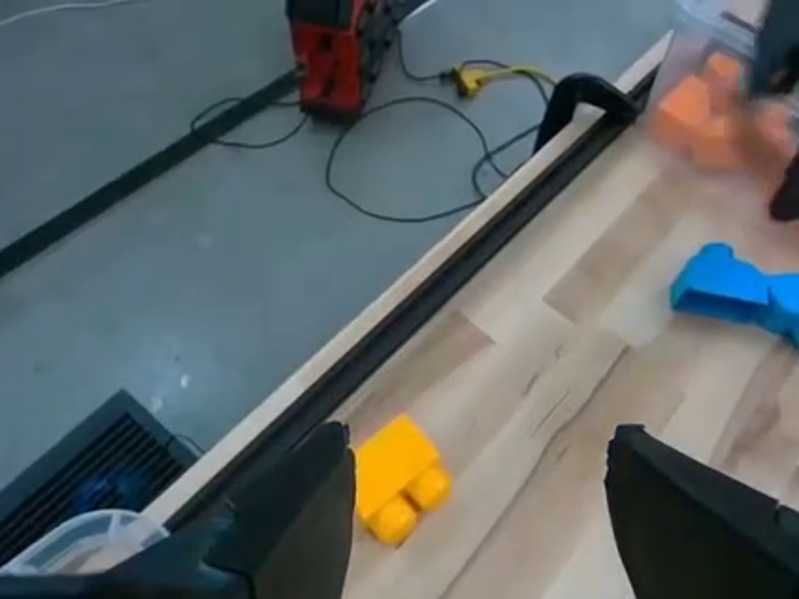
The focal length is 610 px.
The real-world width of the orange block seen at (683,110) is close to 1.7 inches.
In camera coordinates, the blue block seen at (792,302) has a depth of 18.2 inches.
